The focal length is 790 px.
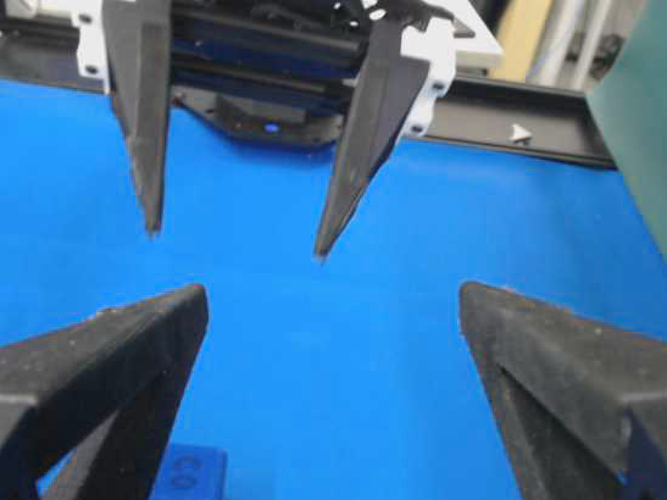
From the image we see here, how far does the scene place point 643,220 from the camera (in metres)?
0.76

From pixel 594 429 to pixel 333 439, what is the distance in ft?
1.34

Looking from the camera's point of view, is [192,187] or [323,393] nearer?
[323,393]

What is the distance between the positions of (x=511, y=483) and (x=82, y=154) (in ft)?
1.46

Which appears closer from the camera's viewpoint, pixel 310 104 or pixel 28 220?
pixel 310 104

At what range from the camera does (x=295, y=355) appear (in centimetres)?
54.3

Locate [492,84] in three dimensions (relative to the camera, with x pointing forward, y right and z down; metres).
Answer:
(0.918, 0.183, -0.191)

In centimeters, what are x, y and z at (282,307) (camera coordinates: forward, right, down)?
(57.9, -3.7, 4.2)

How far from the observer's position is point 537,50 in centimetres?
250.8

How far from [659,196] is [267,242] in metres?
0.38

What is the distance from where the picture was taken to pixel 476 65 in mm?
1168

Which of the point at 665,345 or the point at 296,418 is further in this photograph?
the point at 296,418

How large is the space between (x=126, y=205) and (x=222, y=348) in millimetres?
174

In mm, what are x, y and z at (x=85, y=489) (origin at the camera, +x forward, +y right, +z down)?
(118, -37, 36)

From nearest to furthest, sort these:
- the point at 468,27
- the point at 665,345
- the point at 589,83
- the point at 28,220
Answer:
1. the point at 665,345
2. the point at 28,220
3. the point at 468,27
4. the point at 589,83

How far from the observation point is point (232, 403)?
0.50 metres

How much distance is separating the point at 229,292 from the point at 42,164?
0.21 m

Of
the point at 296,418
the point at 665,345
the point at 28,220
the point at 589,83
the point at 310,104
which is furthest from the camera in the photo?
the point at 589,83

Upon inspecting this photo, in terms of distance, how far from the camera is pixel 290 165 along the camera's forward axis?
2.422 ft

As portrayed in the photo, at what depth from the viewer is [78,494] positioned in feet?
0.39

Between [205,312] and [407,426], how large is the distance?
0.38 meters

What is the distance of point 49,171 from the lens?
0.66 meters

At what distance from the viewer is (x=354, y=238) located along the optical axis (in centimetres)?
66.1
